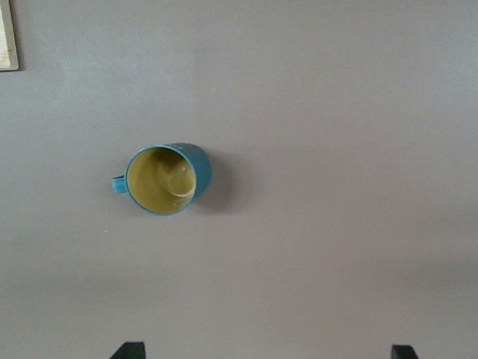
- To slide the handle away from the centre of the photo, which side of it should I push, left or right?
- right
- If this image were displayed normally, would the handle show up on the left or right half?
- left
- On a round trip from its current spot to the cup and back, does the gripper's outbound leg head left in the camera view?
- yes
- If you cut the photo in half but wanted to keep the cup, which half would you keep, left or right?
- left
